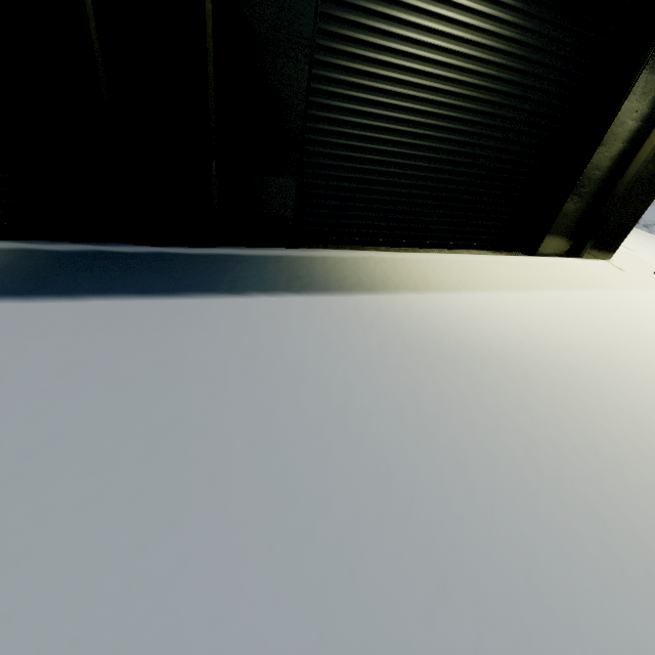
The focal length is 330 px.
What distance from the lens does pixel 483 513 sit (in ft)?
6.66

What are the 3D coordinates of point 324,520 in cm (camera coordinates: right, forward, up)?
(-1, 184, -108)

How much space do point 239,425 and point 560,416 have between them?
270 cm

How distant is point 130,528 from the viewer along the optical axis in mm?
1651

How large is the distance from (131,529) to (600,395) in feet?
13.0

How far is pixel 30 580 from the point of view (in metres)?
1.44

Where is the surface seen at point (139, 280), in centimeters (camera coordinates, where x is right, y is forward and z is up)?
(-194, 338, 48)

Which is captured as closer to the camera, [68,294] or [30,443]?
[30,443]

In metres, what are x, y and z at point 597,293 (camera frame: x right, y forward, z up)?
(4.38, 5.32, 0.56)

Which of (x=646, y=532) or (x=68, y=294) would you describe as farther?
(x=68, y=294)

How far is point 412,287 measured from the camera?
14.4 feet

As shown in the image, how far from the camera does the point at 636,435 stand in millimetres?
2826

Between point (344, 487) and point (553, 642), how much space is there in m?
1.19

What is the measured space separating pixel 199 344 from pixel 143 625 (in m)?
1.82

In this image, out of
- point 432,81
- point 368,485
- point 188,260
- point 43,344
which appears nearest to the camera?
point 368,485

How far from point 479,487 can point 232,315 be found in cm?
249

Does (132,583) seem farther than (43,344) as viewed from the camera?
No

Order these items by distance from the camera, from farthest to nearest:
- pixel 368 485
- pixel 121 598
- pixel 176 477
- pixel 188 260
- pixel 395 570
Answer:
pixel 188 260 → pixel 368 485 → pixel 176 477 → pixel 395 570 → pixel 121 598

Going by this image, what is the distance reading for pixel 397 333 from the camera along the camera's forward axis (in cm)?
343

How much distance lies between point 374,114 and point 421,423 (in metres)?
4.05

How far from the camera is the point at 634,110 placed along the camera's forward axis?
16.9 ft

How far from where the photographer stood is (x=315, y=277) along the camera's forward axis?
410 cm

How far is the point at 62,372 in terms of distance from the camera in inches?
92.4
